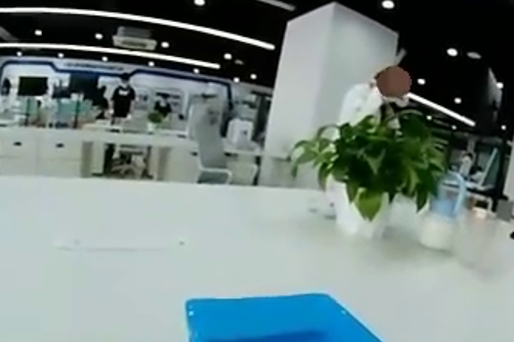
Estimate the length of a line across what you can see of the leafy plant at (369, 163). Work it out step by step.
Actual size ~ 22.0 cm
Opposite edges: (360, 121), (379, 209)
Apparent size = sqrt((379 - 360)**2 + (209 - 121)**2) = 90 px
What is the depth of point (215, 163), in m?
2.517
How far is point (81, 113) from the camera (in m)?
3.984
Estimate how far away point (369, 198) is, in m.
0.749
